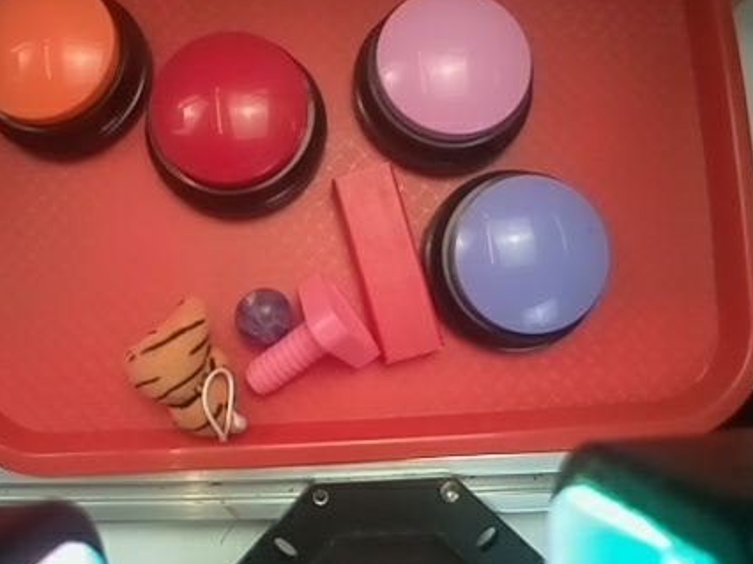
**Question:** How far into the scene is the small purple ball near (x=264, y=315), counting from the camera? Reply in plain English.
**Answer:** The range from the camera to the small purple ball near (x=264, y=315) is 263 mm.

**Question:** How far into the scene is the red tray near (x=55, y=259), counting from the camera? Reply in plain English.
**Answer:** The range from the camera to the red tray near (x=55, y=259) is 286 mm.

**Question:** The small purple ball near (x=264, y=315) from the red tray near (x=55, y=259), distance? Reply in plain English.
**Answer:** Between the small purple ball near (x=264, y=315) and the red tray near (x=55, y=259), the distance is 113 mm.

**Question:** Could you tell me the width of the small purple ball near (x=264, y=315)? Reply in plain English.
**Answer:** The breadth of the small purple ball near (x=264, y=315) is about 26 mm.

